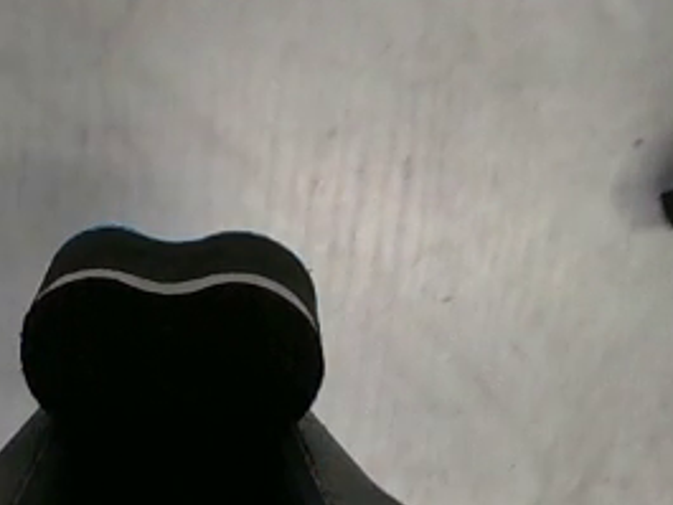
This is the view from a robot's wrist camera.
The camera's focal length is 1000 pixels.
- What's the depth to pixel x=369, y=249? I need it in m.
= 0.22
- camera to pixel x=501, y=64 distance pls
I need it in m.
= 0.22
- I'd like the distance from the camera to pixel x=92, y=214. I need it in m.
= 0.21
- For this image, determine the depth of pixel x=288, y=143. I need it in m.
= 0.22
